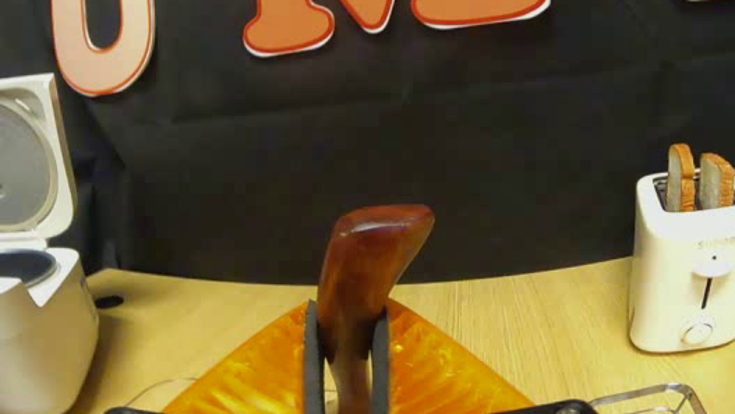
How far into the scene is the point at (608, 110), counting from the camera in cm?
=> 46.9 cm from the camera.
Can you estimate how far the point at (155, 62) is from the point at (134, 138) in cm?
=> Best guess: 14.1 cm.
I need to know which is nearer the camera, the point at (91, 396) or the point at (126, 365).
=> Pretty sure it's the point at (91, 396).
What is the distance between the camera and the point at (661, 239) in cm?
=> 33.0 cm from the camera.
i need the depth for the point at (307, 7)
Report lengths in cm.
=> 47.4 cm or so.
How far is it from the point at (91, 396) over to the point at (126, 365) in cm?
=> Around 7.5 cm, point to point.
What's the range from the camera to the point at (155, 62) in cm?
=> Approximately 54.5 cm.
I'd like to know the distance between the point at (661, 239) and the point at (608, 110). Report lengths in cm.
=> Somewhere around 21.6 cm.
